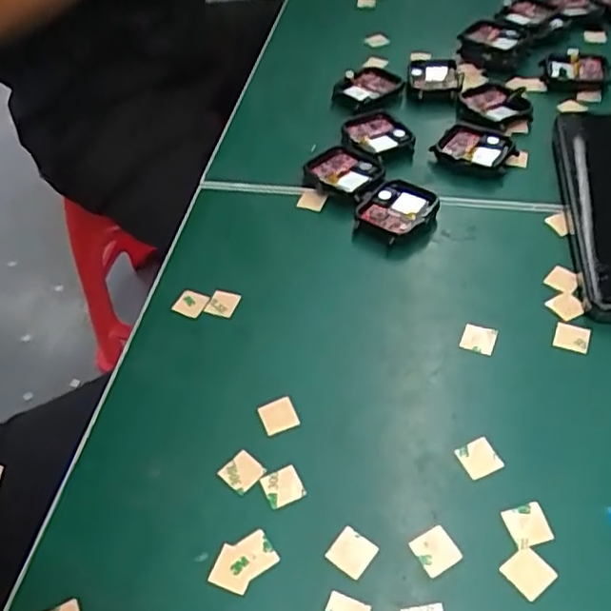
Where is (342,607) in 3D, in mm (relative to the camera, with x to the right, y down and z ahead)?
(13, 111, 238)

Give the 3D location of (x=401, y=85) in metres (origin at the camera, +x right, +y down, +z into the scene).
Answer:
(0.070, -0.162, 0.477)

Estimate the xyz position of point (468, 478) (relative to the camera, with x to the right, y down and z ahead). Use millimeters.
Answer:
(68, 72, 271)

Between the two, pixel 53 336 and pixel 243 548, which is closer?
pixel 243 548

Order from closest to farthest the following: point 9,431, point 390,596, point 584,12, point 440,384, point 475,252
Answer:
point 390,596
point 440,384
point 475,252
point 9,431
point 584,12

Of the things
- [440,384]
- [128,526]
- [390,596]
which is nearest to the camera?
[390,596]

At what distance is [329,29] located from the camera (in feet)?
1.902

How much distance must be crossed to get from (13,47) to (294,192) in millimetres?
521

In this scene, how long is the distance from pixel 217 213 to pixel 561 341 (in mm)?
212

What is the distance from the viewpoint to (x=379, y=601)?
24.0 cm

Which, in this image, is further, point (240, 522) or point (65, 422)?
point (65, 422)

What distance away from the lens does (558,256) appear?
352mm

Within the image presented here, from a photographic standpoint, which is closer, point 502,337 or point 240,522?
point 240,522

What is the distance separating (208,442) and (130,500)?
4.0cm

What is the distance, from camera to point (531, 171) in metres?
0.412

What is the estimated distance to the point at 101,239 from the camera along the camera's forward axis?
1032 millimetres

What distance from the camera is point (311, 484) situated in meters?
0.273

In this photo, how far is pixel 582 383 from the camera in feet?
0.985

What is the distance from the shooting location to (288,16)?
2.209ft

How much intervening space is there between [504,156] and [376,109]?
93 mm

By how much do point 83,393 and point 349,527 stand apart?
0.916ft

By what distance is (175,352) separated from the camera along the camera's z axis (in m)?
0.326

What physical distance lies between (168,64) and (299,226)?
481 millimetres
